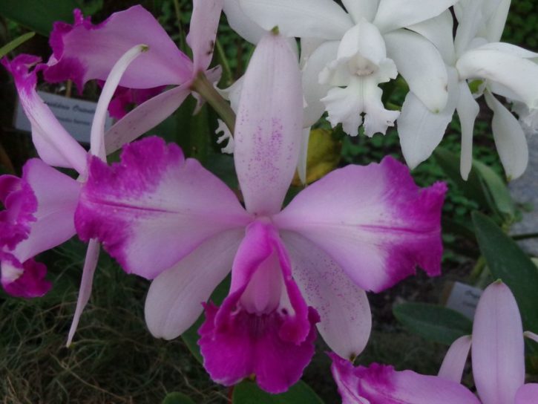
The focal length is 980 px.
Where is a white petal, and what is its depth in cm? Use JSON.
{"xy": [331, 297], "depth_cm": 28.3}
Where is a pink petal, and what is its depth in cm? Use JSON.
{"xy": [269, 125], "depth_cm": 26.1}
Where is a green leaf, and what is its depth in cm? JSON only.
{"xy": [266, 398], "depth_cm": 31.6}
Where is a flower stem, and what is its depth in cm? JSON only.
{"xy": [214, 99], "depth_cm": 29.9}
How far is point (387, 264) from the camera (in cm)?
25.7
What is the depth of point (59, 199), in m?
0.266
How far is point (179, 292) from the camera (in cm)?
28.0
